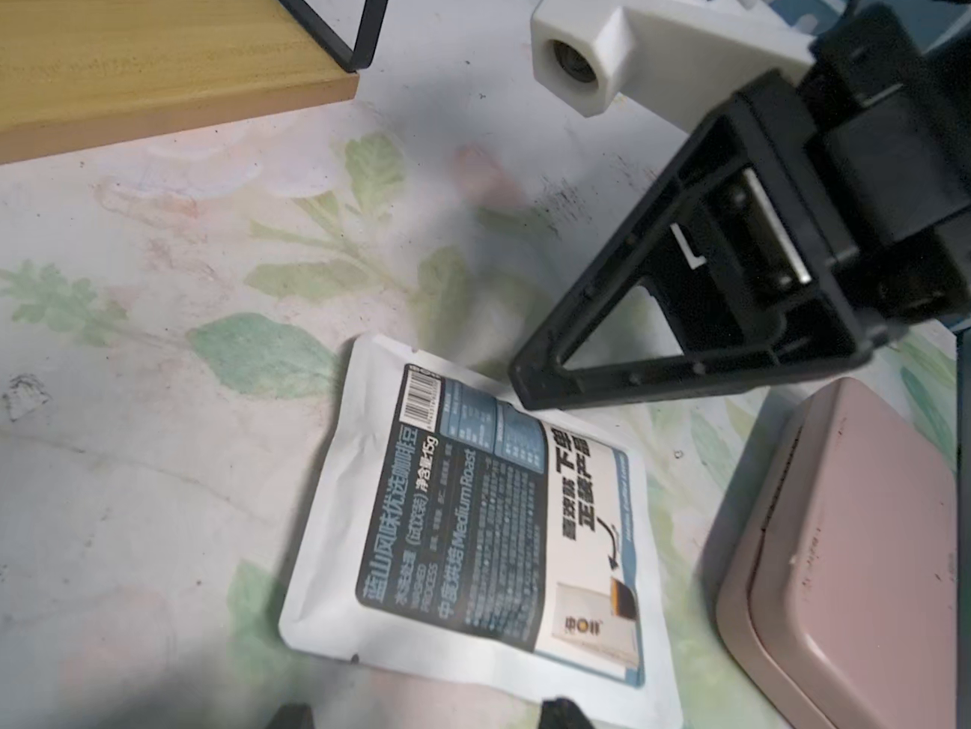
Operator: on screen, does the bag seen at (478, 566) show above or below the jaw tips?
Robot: Above.
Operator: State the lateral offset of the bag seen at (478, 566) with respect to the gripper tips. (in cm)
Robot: Right: 1.6cm.
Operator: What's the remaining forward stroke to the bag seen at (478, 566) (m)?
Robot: 0.053m.
